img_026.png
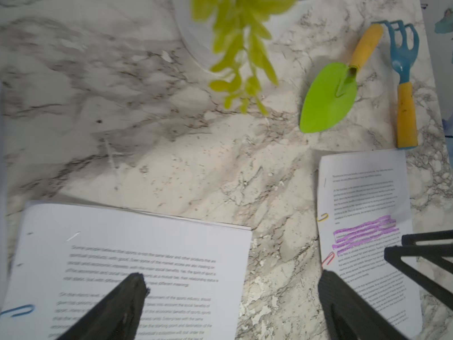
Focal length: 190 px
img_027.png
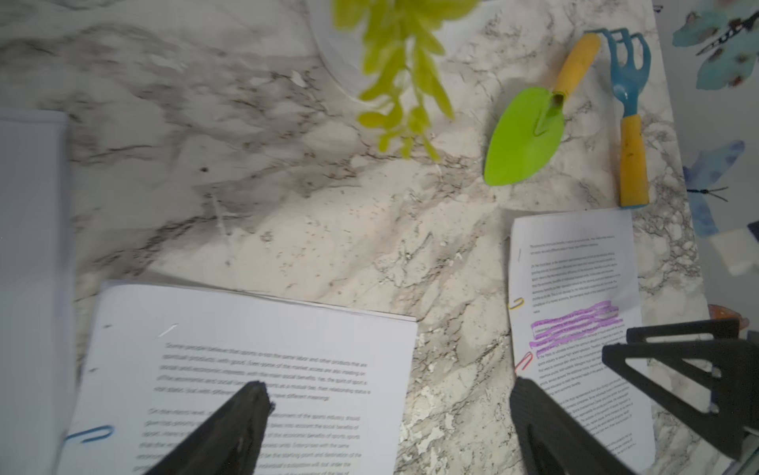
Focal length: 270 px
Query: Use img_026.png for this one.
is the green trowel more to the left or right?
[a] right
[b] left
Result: [a]
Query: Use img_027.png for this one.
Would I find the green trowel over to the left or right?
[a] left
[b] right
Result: [b]
